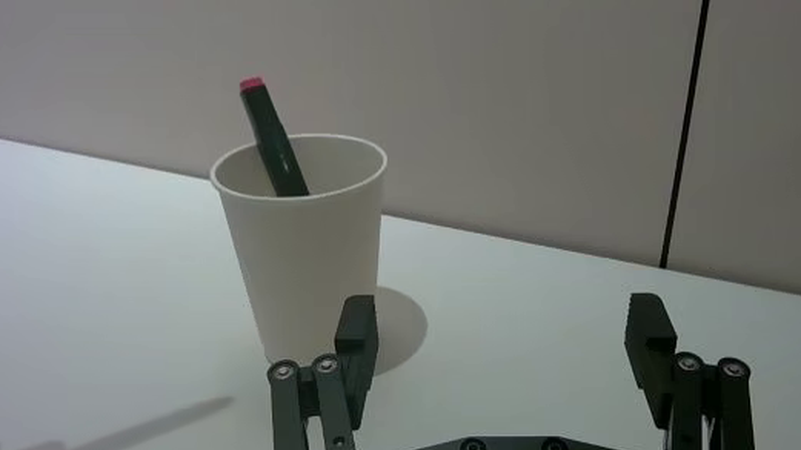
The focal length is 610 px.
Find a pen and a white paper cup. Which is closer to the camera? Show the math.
Pen: at (274, 146), depth: about 32.7 cm
White paper cup: at (305, 249), depth: about 28.4 cm
Comparison: 28.4 < 32.7
Closer: white paper cup
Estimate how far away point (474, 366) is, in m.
0.342
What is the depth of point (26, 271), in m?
0.422
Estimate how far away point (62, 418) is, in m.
0.297
